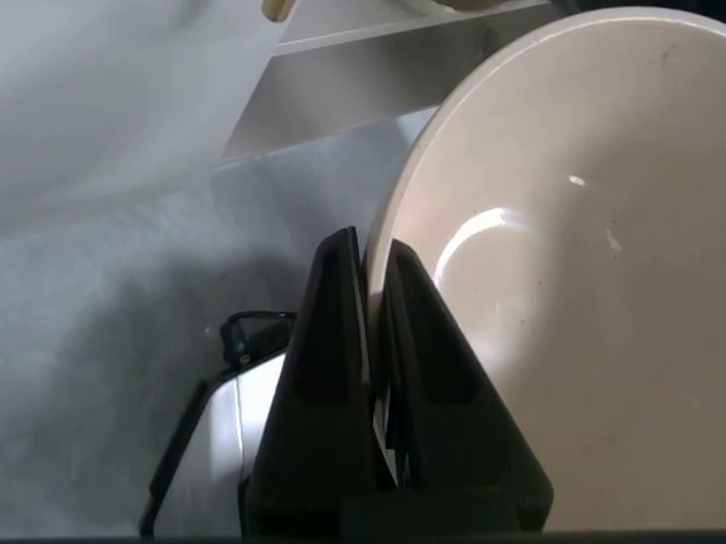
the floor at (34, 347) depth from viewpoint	62 cm
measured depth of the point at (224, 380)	50 cm
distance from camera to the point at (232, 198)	74 cm
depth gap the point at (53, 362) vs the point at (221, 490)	14 cm
